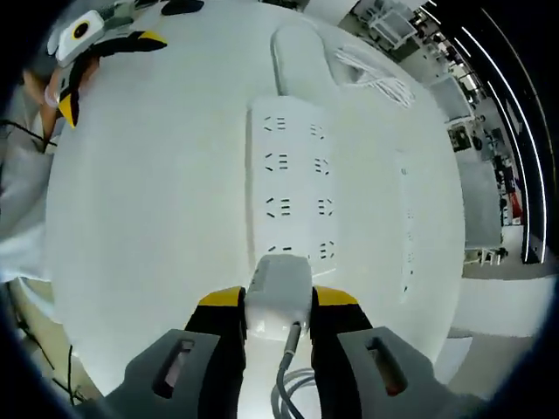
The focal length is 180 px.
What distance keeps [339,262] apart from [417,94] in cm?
68.6

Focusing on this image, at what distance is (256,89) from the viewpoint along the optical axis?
214 millimetres

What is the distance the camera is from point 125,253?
14.3 cm

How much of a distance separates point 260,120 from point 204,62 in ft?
0.489

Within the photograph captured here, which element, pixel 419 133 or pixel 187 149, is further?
pixel 419 133

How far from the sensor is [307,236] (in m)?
0.178

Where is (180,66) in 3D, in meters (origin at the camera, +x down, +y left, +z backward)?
(-0.207, 0.141, -0.179)

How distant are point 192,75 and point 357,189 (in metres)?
0.287

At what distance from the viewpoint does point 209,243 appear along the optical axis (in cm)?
17.6

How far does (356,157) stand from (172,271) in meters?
0.285

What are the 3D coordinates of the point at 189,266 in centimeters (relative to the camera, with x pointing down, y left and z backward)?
(5.8, 9.0, -16.6)

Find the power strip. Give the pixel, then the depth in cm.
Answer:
(293, 179), 18.3 cm

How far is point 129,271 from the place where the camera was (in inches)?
5.59

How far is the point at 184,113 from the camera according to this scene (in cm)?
17.9

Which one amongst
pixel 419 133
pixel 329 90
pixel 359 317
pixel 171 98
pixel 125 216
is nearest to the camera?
pixel 359 317

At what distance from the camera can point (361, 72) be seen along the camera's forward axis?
0.885 feet

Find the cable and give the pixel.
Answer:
(280,377)

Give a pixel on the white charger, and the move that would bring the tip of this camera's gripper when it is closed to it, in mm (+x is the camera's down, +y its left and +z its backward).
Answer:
[279, 295], offset (-12, 11, 41)

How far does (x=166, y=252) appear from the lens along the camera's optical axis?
0.160 m

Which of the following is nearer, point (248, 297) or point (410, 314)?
point (248, 297)
